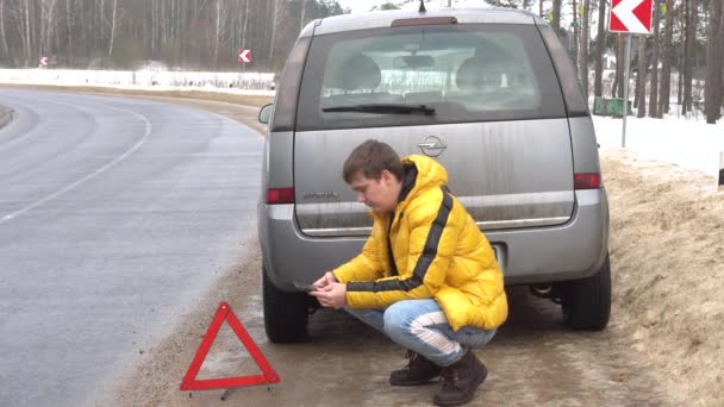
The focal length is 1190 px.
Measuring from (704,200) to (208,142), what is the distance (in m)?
20.9

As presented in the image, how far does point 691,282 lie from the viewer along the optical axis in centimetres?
725

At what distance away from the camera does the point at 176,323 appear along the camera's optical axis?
305 inches

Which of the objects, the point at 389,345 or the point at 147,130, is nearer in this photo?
the point at 389,345

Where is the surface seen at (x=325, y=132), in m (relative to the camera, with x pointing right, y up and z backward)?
(-0.19, 0.36, -6.12)

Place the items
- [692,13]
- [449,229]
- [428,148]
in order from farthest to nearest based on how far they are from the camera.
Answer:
[692,13] → [428,148] → [449,229]

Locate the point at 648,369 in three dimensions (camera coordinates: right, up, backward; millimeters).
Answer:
(1420, -824, -5895)

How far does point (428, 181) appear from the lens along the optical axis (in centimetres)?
507

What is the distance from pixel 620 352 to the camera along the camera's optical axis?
6.29 metres

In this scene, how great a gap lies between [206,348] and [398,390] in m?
0.98

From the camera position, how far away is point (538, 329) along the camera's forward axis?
274 inches

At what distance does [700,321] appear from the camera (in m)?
6.38

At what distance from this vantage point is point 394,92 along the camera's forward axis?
6215mm

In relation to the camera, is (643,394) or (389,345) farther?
(389,345)

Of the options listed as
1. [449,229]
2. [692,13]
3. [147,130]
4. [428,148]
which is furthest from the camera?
[692,13]

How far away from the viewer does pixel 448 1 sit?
224 ft

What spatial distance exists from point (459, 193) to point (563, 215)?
0.56 metres

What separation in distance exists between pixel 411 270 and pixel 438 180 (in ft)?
1.34

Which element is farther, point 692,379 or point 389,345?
point 389,345

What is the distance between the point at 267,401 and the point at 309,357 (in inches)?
36.4

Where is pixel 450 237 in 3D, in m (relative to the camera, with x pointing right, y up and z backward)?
(0.37, -0.14, -5.02)

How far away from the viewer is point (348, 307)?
532 cm

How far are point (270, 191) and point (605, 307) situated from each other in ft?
6.56
